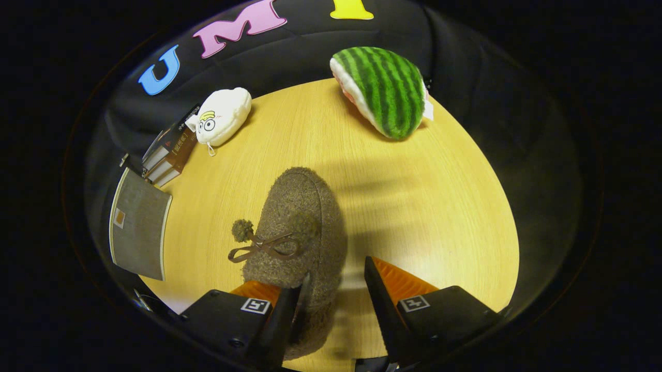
> What's the depth to the point at x=213, y=233, in millimeters?
224 mm.
> Checking: how far is the point at x=426, y=185 from my camera right now, in millimeters?
190 mm.
> Using depth, how far is the tabletop @ x=414, y=206 from the point at x=382, y=226, in millimeters?
46 mm.
> How far into the scene is the tabletop @ x=414, y=206, counting from the camera, in millimeters?
181 mm.
> How much further from the lens than the fuzzy brown slipper @ x=303, y=227 is the point at x=382, y=226, in millimeters?
50 mm.
> Let me know the depth of the point at x=408, y=228. I need it in millimeters.
170 mm.
